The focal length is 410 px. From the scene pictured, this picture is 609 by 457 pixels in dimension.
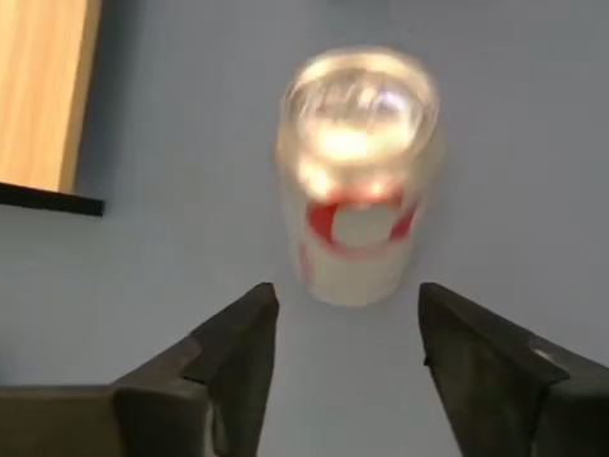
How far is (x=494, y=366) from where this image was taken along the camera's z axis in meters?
0.069

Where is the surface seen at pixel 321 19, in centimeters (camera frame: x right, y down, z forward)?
(1.2, -14.4, 28.4)

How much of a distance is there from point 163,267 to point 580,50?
1.041ft

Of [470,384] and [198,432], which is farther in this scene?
[470,384]

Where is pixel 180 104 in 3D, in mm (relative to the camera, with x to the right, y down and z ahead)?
(-88, -88, 295)

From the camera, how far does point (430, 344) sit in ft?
0.318

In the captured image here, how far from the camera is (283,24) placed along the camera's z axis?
287 millimetres

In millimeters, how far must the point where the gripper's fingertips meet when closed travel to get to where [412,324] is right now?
165

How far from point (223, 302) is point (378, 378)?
0.112 m

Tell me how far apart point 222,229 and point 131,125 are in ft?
0.339

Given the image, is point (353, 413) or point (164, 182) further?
point (164, 182)

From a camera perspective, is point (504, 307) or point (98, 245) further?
point (98, 245)

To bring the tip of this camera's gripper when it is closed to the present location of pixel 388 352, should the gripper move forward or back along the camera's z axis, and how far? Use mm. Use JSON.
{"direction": "forward", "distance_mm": 148}

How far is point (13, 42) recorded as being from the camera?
0.890 feet

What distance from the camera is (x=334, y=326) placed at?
264 millimetres

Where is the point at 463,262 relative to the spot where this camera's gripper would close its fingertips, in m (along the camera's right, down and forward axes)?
(0.091, 0.001, 0.152)

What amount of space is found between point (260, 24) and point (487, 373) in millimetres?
283

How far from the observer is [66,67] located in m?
0.264

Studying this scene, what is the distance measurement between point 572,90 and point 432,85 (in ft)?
0.303

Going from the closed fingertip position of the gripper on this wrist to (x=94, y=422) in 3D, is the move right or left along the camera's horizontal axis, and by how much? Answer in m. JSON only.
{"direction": "left", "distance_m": 0.030}

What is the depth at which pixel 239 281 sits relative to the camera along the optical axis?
276 millimetres

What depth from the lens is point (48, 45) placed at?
0.879 ft

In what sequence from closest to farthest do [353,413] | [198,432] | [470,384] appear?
[198,432] → [470,384] → [353,413]

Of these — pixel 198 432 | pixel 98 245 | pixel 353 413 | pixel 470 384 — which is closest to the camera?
pixel 198 432

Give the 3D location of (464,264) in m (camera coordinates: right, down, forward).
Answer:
(0.103, 0.023, 0.261)

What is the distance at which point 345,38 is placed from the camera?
281 mm

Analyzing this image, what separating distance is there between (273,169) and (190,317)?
0.115 meters
